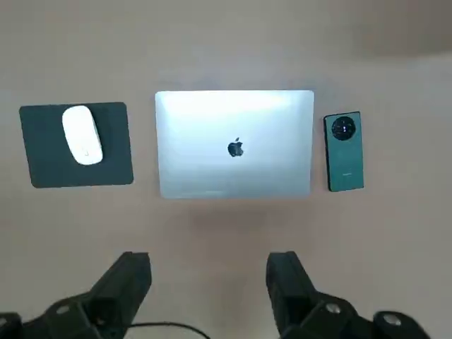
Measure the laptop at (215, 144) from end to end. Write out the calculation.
Physical span ≈ 30.4 cm
Edges: (157, 145), (311, 143)
Span in the image = √((311 − 157)² + (145 − 143)²) = 154 px
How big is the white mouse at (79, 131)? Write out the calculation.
Physical span ≈ 11.1 cm
Edges: (73, 107), (89, 164)
Span in the image = √((89 − 73)² + (164 − 107)²) = 59 px
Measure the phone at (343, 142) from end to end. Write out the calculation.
Physical span ≈ 15.4 cm
Edges: (341, 114), (347, 189)
Span in the image = √((347 − 341)² + (189 − 114)²) = 75 px
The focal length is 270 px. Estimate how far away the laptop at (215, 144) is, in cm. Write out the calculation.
Distance = focal length × physical span / span in the image = 270 × 30.4 / 154 = 53.3 cm
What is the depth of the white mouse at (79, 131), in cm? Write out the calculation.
Distance = focal length × physical span / span in the image = 270 × 11.1 / 59 = 50.8 cm
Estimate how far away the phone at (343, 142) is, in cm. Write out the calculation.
Distance = focal length × physical span / span in the image = 270 × 15.4 / 75 = 55.4 cm
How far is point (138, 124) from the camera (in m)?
0.539
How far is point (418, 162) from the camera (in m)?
0.565
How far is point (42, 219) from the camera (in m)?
0.569
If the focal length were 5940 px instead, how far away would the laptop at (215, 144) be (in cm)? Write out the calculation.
Distance = focal length × physical span / span in the image = 5940 × 30.4 / 154 = 1172.6 cm
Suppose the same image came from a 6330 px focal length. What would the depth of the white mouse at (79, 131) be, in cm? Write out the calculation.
Distance = focal length × physical span / span in the image = 6330 × 11.1 / 59 = 1190.9 cm
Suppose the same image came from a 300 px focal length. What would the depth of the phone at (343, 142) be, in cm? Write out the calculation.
Distance = focal length × physical span / span in the image = 300 × 15.4 / 75 = 61.6 cm
